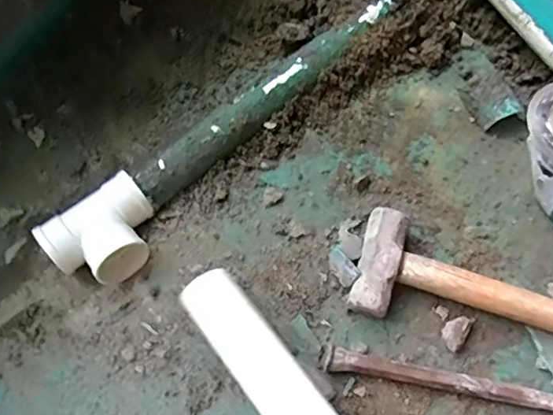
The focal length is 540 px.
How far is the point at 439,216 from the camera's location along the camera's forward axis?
0.562 metres

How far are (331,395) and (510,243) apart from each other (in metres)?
0.240

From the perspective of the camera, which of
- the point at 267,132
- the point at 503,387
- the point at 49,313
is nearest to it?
the point at 503,387

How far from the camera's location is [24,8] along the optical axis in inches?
24.04

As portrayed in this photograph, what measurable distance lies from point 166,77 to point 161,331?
29.1cm

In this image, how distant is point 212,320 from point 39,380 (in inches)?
7.07

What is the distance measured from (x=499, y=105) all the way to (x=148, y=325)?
43.6 centimetres

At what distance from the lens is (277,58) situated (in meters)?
0.632

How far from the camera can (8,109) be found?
61.8 cm

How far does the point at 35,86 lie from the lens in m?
0.628

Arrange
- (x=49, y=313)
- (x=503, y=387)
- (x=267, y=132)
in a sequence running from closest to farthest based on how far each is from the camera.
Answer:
1. (x=503, y=387)
2. (x=49, y=313)
3. (x=267, y=132)

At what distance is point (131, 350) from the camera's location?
0.518 meters

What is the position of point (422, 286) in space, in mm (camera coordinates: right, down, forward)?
(141, 76, 509)

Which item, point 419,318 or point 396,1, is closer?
point 419,318

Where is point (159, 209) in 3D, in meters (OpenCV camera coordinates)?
(-0.123, 0.002, 0.570)

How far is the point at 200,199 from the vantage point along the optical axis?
22.62 inches

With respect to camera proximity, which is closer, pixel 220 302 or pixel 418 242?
pixel 220 302

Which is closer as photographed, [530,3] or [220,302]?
[220,302]

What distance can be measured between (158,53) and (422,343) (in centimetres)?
43.9

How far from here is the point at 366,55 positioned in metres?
0.610

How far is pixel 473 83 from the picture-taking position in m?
0.596

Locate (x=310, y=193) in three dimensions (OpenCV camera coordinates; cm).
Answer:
(3.7, -1.5, 57.5)
